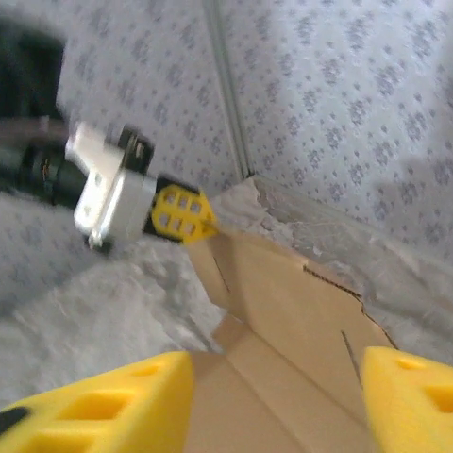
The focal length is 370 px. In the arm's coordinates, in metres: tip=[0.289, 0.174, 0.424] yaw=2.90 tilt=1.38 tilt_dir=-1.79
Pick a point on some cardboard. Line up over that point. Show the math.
Cardboard: pixel (282, 391)
Going straight down, the gripper lands: below the image
Error right in the image ≈ -0.024 m
Error up in the image ≈ 0.162 m
Image right, in the arm's axes = (cos(yaw), sin(yaw)) = (cos(2.90), sin(2.90)) = (-0.971, 0.239)
Image up, in the arm's axes = (-sin(yaw), cos(yaw)) = (-0.239, -0.971)
Move = error right · image right + error up · image up = -0.024 · (-0.971, 0.239) + 0.162 · (-0.239, -0.971) = (-0.015, -0.163) m
Goal = tip + move = (0.289, 0.174) + (-0.015, -0.163) = (0.274, 0.011) m
Distance to move = √((-0.015)² + (-0.163)²) = 0.164 m
Lined up already (within 0.02 m)? 0.164 ≥ 0.02, so no
